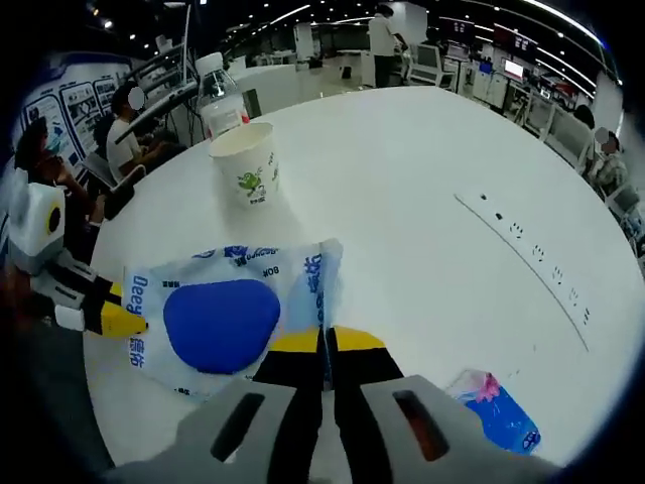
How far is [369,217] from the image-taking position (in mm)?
210

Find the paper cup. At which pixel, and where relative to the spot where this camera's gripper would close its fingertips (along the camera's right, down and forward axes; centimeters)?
[251, 164], offset (-7.9, -12.3, 5.2)

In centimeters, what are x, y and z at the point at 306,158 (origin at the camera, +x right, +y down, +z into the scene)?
(-2.7, -11.4, 29.0)

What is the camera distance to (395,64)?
7.585ft

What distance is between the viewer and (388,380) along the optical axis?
63 mm

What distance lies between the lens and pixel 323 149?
0.303 m

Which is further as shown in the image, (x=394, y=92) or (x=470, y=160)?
(x=394, y=92)

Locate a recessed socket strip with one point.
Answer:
(524, 253)

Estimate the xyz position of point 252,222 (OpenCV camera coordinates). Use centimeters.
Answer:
(-7.9, -1.8, 22.1)

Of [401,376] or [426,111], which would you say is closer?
[401,376]

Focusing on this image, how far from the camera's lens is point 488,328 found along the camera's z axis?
4.94 inches

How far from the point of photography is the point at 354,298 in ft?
0.523

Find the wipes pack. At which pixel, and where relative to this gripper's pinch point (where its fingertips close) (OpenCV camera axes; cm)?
[221,318], offset (-9.1, 0.5, 1.3)

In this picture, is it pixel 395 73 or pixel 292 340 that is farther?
pixel 395 73

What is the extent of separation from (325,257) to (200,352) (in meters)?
0.126

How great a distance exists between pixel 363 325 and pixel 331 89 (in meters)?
4.066

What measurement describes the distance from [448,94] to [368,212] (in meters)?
0.731

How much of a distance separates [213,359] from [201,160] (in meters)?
0.363

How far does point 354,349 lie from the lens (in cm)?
8.9

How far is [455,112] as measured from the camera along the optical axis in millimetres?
419
